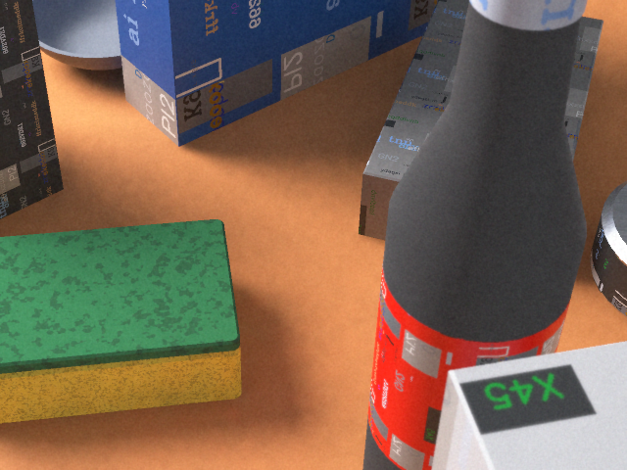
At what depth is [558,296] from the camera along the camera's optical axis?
0.328 meters

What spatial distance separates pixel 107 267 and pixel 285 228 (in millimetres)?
105

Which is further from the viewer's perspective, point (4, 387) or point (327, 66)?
point (327, 66)

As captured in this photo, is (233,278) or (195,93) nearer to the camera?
(233,278)

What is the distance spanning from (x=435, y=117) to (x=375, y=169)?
0.050 meters

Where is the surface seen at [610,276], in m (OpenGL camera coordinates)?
(0.131, -0.018, -0.490)

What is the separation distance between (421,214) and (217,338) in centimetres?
14.1

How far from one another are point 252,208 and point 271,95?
85mm

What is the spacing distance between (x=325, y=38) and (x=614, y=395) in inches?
15.13

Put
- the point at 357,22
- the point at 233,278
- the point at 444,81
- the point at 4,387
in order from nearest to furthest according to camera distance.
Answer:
the point at 4,387, the point at 233,278, the point at 444,81, the point at 357,22

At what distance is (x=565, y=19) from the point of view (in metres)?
0.274

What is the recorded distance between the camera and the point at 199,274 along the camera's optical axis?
457 mm

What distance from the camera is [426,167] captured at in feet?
1.038

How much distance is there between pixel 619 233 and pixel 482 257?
19.5 cm

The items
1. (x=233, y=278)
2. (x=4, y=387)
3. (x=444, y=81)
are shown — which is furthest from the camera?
(x=444, y=81)

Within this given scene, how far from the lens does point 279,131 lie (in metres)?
0.588

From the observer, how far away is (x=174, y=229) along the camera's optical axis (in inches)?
18.77

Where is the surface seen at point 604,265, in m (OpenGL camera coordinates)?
(0.129, -0.014, -0.493)

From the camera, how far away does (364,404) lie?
457 mm

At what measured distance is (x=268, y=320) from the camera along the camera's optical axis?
490 millimetres

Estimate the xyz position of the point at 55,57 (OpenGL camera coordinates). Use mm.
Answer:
(-140, 96, -603)

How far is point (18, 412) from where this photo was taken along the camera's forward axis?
0.440 metres

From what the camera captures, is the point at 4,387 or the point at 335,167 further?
the point at 335,167
